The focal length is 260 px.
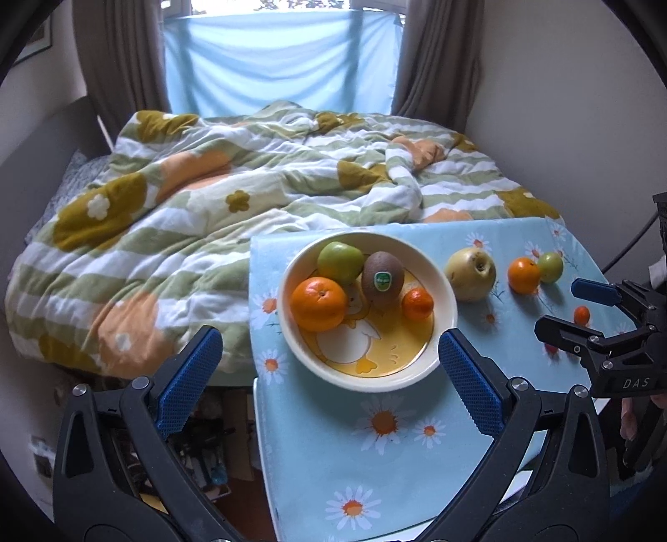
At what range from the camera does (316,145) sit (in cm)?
94.5

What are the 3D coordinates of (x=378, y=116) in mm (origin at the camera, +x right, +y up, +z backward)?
(237, 695, -1152)

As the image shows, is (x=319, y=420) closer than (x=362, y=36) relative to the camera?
Yes

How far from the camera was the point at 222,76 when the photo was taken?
1051 mm

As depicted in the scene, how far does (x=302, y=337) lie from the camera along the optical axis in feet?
0.85

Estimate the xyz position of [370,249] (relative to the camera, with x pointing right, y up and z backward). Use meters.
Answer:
(0.051, 0.007, -0.338)

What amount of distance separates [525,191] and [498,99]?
2.153 ft

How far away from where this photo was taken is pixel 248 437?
1.849 ft

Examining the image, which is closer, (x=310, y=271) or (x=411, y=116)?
(x=310, y=271)

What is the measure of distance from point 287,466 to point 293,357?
12.0 cm

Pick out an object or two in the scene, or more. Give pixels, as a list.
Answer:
- tiny orange fruit [582,315]

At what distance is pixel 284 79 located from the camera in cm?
115.9

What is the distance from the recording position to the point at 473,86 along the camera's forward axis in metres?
1.06

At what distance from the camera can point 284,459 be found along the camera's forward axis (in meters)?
0.18

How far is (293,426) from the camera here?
20.7cm

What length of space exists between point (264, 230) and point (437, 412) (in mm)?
534

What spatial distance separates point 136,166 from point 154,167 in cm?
17.9
